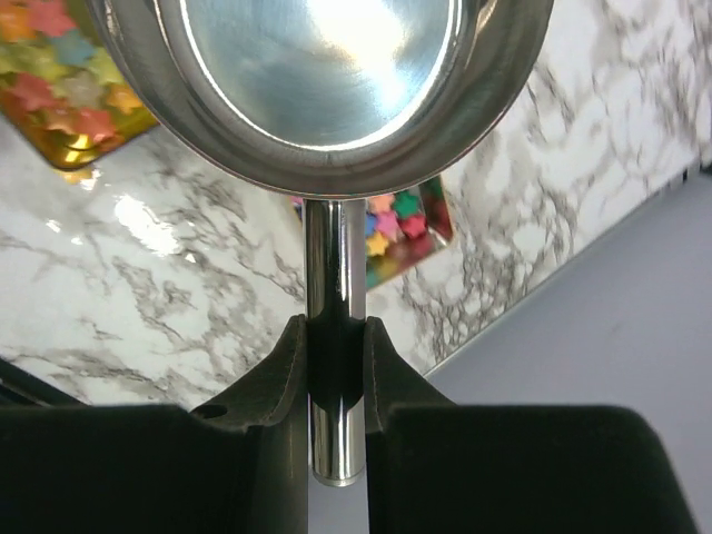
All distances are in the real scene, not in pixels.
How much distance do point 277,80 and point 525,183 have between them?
0.38m

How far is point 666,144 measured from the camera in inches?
19.95

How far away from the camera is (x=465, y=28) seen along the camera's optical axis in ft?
0.40

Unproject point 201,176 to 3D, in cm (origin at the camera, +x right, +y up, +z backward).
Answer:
(-11.6, 6.9, -32.1)

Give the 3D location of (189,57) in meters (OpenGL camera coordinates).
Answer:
(-0.045, 0.056, -0.115)

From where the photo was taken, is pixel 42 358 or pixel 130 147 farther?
pixel 42 358

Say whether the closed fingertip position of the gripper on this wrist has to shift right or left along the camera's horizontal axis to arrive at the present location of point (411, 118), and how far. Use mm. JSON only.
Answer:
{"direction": "right", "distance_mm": 21}

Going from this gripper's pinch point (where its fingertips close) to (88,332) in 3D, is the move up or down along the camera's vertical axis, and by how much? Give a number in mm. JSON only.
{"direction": "down", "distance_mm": 30}

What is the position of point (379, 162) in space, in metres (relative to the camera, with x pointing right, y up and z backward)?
(0.006, 0.030, -0.123)

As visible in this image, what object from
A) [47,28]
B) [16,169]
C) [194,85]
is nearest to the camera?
[194,85]

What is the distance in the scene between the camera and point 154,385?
1.273ft

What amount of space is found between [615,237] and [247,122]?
58.1 cm

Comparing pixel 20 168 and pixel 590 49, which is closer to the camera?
pixel 20 168

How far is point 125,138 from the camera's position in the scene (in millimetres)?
280

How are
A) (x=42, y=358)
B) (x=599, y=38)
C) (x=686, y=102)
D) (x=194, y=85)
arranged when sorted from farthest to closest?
(x=686, y=102) → (x=599, y=38) → (x=42, y=358) → (x=194, y=85)

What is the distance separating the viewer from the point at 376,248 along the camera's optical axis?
0.39 meters

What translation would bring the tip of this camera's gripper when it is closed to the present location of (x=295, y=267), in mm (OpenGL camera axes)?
(-50, 21, -240)

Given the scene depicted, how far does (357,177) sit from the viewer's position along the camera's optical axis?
0.12 m

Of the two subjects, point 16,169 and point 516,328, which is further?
point 516,328

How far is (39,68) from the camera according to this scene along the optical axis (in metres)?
0.25

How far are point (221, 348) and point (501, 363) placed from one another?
341mm

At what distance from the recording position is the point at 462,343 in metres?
0.53

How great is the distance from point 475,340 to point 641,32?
0.38 metres

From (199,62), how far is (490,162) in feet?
1.15

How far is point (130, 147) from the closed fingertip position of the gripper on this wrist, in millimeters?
232

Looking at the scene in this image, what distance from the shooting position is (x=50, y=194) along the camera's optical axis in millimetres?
288

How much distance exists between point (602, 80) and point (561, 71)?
5.7 centimetres
